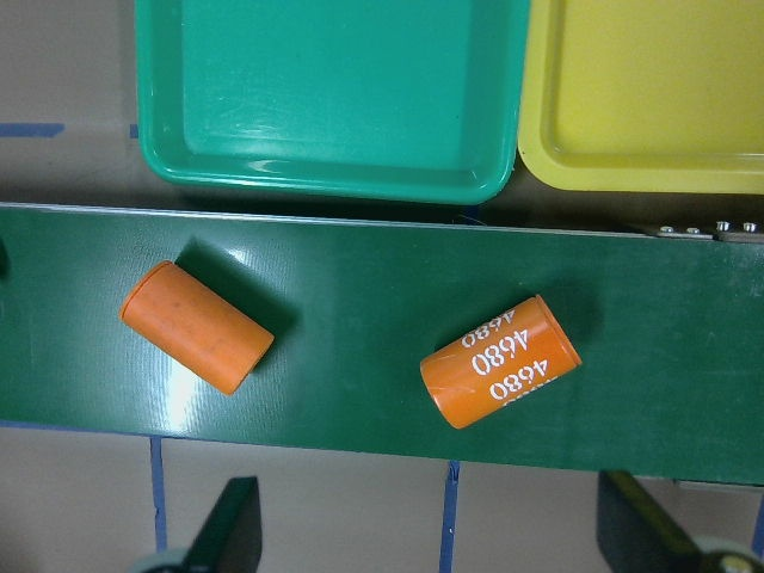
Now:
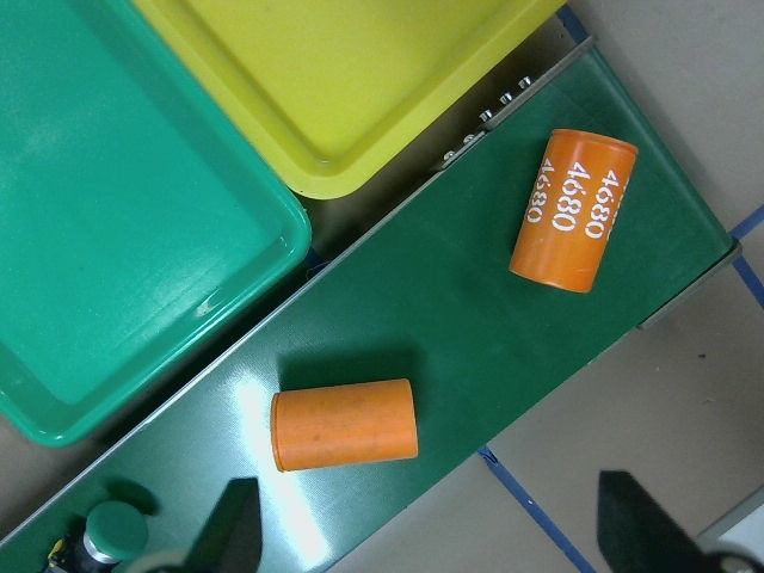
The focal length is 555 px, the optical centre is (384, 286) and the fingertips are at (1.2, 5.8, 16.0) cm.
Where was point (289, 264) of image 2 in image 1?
[457, 198]
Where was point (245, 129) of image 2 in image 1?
[528, 67]
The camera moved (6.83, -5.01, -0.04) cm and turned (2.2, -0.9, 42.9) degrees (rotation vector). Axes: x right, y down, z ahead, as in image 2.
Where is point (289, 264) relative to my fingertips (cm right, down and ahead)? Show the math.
In image 1: (457, 198)
Lens distortion: small
With the camera's turn undone = (457, 198) rotated by (-2.2, 0.9, -42.9) degrees = (393, 189)
Shift in x = 393 - 289 = 104 px
Pixels from centre = 393 - 384 = 9 px
Depth = (focal length · move right - pixels from centre · move ahead) / shift = (555 · 6.83 - 9 · (-0.04)) / 104 = (3790.65 - (-0.36)) / 104 = 3791.01 / 104 = 36.5 cm
Right of the camera = (x - centre x) · depth / focal length = (289 - 384) · 36.5 / 555 = -6.2 cm
Down from the camera = (y - centre y) · depth / focal length = (264 - 286) · 36.5 / 555 = -1.4 cm
Offset = (right, down, depth) - fingertips = (-6.2, -1.4, 36.5) - (1.2, 5.8, 16.0) = (-7.4, -7.2, 20.5) cm
Between the fingers? no
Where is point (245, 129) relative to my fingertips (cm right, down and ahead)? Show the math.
In image 1: (528, 67)
Lens distortion: small
With the camera's turn undone = (528, 67) rotated by (-2.2, 0.9, -42.9) degrees = (356, 48)
Shift in x = 356 - 245 = 111 px
Pixels from centre = 356 - 384 = -28 px
Depth = (focal length · move right - pixels from centre · move ahead) / shift = (555 · 6.83 - (-28) · (-0.04)) / 111 = (3790.65 - 1.12) / 111 = 3789.53 / 111 = 34.1 cm
Right of the camera = (x - centre x) · depth / focal length = (245 - 384) · 34.1 / 555 = -8.5 cm
Down from the camera = (y - centre y) · depth / focal length = (129 - 286) · 34.1 / 555 = -9.6 cm
Offset = (right, down, depth) - fingertips = (-8.5, -9.6, 34.1) - (1.2, 5.8, 16.0) = (-9.7, -15.4, 18.1) cm
Between the fingers? no
